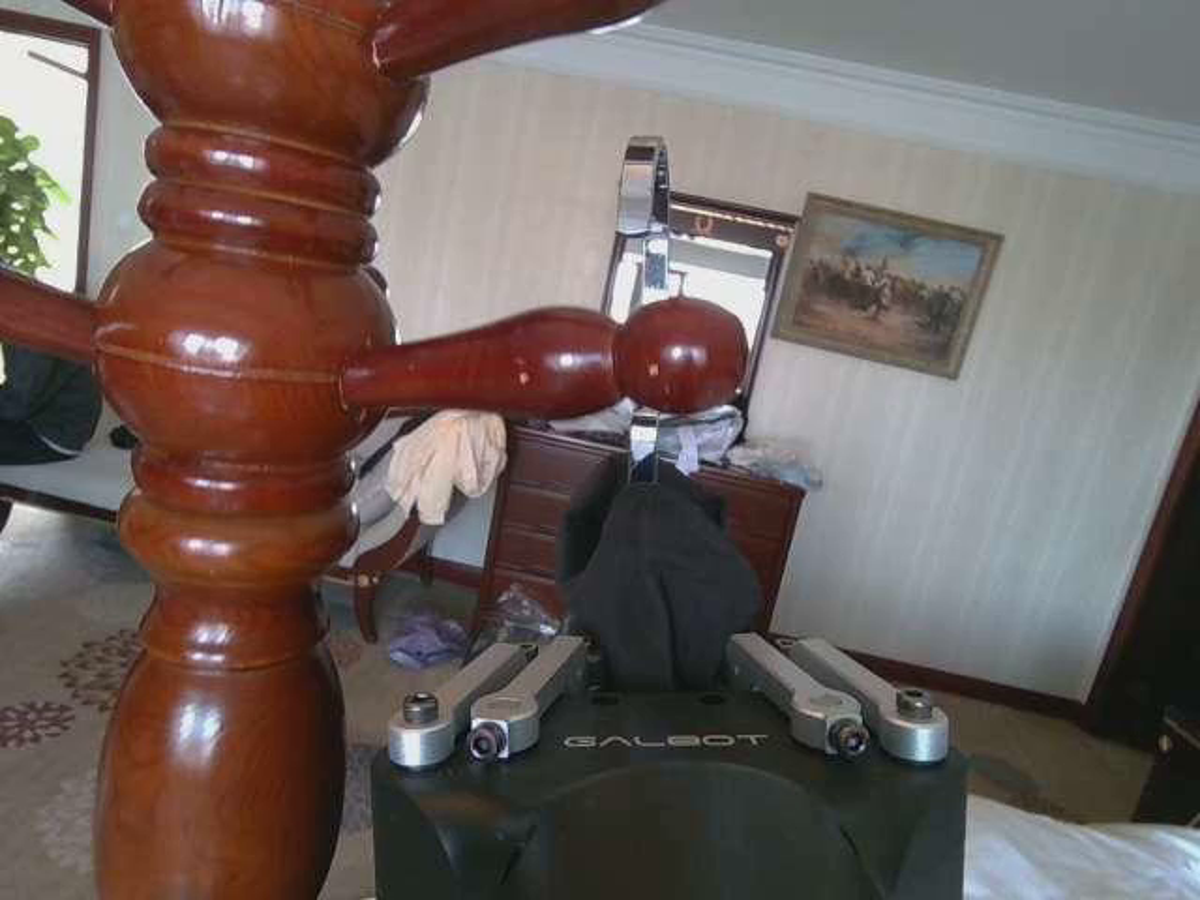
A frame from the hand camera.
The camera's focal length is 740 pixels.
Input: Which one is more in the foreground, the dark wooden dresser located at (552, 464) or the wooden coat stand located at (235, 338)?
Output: The wooden coat stand is closer.
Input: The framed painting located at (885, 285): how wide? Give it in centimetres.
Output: That'd be about 82.0 cm.
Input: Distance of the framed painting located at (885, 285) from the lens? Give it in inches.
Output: The depth is 122.5 in.
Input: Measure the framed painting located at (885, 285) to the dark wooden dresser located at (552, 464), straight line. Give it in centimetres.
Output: 160.1 cm or so.
